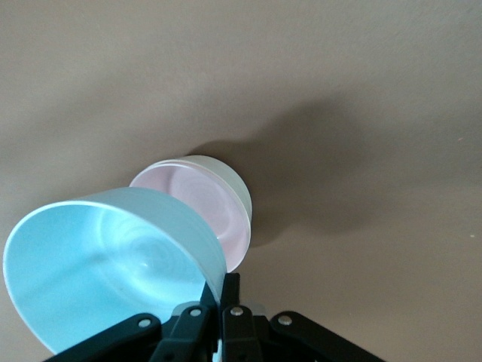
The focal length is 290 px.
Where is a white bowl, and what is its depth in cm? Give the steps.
Location: (230, 182)
Endpoints: (162, 160), (250, 237)
Size in pixels = sqrt((250 - 162)^2 + (237 - 160)^2) = 117 px
True size ≈ 10.2 cm
Depth = focal length * true size / size in pixels = 290 * 10.2 / 117 = 25.3 cm
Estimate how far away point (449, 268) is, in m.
0.258
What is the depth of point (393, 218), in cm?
25.5
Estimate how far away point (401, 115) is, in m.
0.220
